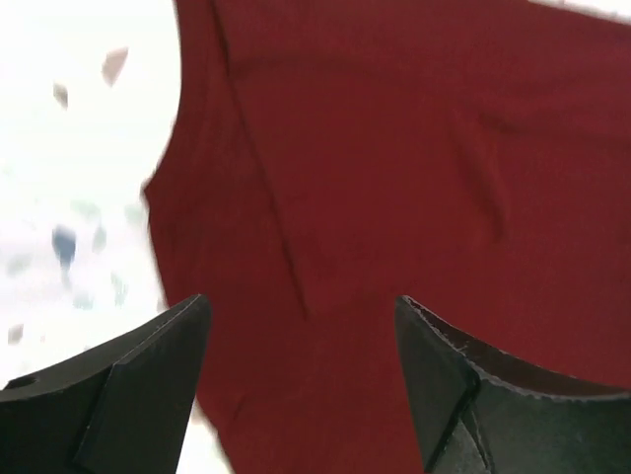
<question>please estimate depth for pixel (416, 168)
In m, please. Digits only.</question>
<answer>0.294</answer>
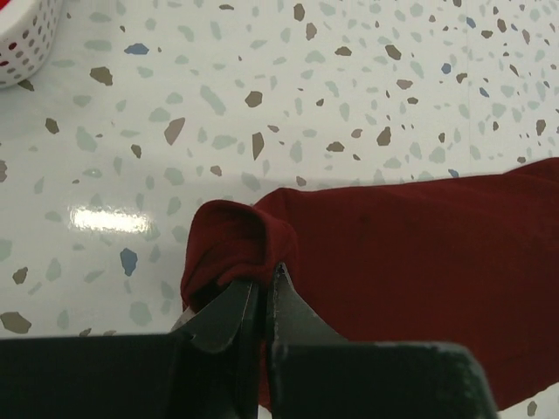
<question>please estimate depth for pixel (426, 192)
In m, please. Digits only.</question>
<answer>0.339</answer>
